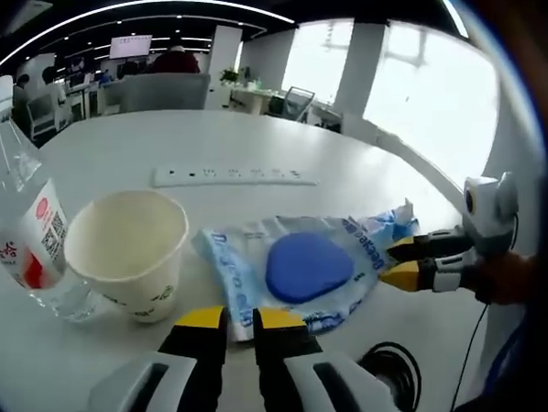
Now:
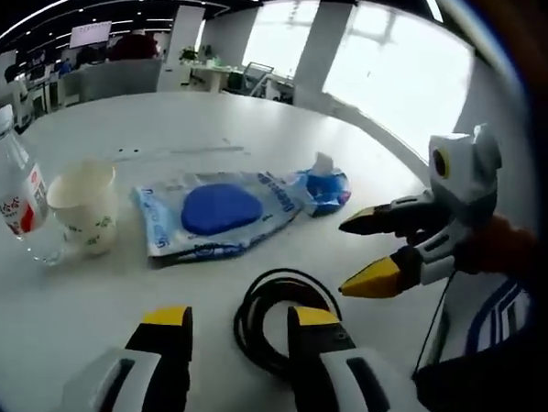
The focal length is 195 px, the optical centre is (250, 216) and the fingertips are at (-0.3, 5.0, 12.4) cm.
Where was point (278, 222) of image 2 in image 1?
[370, 283]
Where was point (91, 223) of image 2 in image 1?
[144, 297]
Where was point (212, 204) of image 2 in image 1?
[302, 261]
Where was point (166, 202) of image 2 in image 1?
[245, 255]
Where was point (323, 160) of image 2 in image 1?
[407, 206]
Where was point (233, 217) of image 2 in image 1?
[326, 278]
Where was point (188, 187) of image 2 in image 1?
[270, 236]
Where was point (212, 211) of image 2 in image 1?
[304, 271]
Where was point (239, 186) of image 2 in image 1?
[326, 236]
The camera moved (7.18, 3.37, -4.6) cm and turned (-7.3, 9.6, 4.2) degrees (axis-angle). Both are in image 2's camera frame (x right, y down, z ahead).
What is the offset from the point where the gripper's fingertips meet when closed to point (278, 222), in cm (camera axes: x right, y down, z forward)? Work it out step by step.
In image 1: (370, 283)
Lens distortion: too large to triangulate
Depth by eye ≈ 26.1 cm
Right of the camera = (x − centre x) × depth ÷ focal length = (278 − 250) × 26.1 ÷ 195 = 3.7 cm
Down from the camera = (y − centre y) × depth ÷ focal length = (222 − 216) × 26.1 ÷ 195 = 0.8 cm
Offset = (right, down, depth) − fingertips = (3.7, 0.8, 26.1) − (-0.3, 5.0, 12.4) = (4.0, -4.2, 13.7) cm
Would the fingertips close on that exact spot? no
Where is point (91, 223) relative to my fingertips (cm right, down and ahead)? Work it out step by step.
In image 1: (144, 297)
Lens distortion: too large to triangulate
Depth by eye ≈ 13.4 cm
Right of the camera ≈ -14.5 cm
Down from the camera ≈ 0.6 cm
Offset = (right, down, depth) − fingertips = (-14.5, 0.6, 13.4) − (-0.3, 5.0, 12.4) = (-14.2, -4.4, 1.0) cm
Would the fingertips close on that exact spot? no
